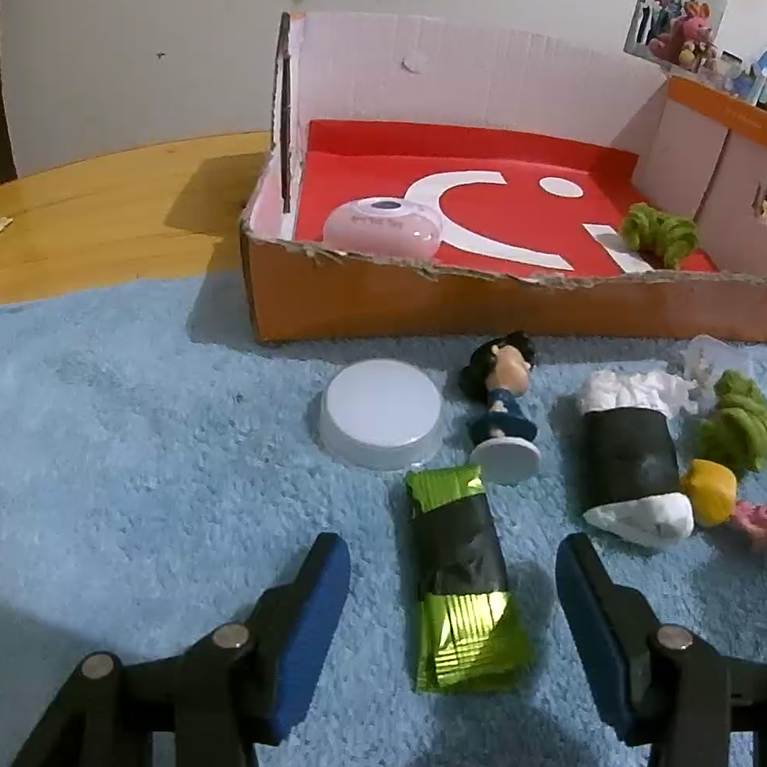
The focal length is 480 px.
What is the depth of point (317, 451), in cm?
14.4
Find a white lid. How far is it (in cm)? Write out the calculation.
Pixel: (382, 413)
Edges: (318, 411), (441, 418)
Span in pixels = sqrt((441 - 318)**2 + (418 - 411)**2) = 123 px
True span ~ 3.7 cm
Depth = focal length * true span / span in pixels = 480 * 3.7 / 123 = 14.4 cm
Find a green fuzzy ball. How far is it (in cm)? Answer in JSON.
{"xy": [660, 232], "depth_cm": 23.7}
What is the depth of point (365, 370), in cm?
15.3
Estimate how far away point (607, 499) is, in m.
0.13
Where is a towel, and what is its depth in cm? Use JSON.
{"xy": [58, 474], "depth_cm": 11.9}
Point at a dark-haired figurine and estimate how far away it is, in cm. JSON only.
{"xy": [504, 403], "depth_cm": 14.8}
